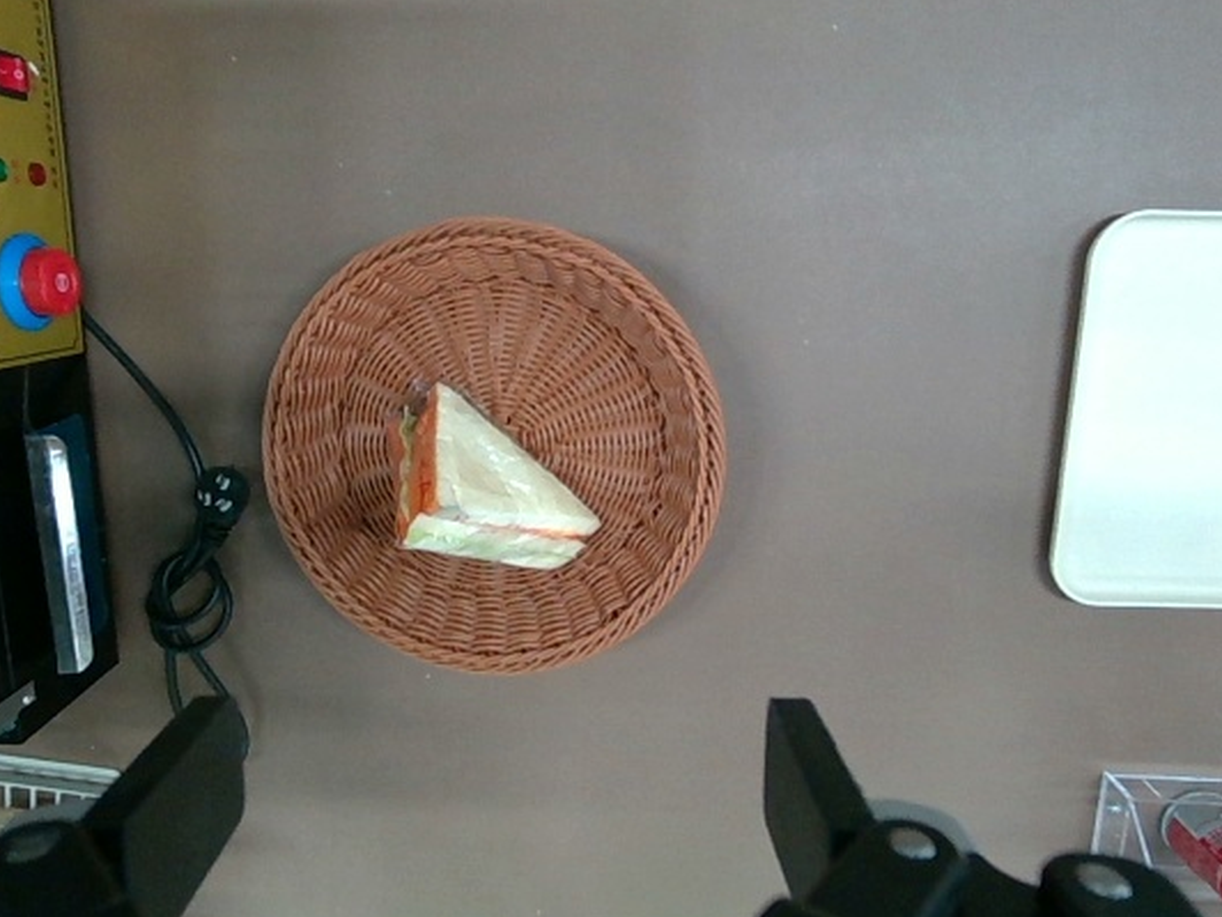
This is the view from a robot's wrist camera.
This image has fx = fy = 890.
Input: Distance of the bare tray from the lens, in millimeters?
Output: about 585 mm
Input: I'm about to grab the basket. How wide is it, in millimeters?
Output: about 290 mm
Input: Between the sandwich located at (483, 481) and the bare tray located at (1193, 414), what's the distance, in millimeters?
Output: about 468 mm
Input: Is the breadth of the sandwich smaller than 61 mm? Write 1 for yes and 0 for no.
Output: 0
